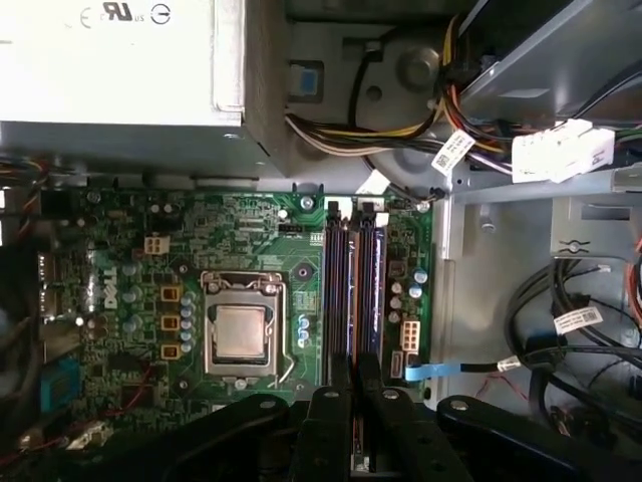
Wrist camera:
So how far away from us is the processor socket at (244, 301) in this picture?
247mm

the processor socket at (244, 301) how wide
48mm

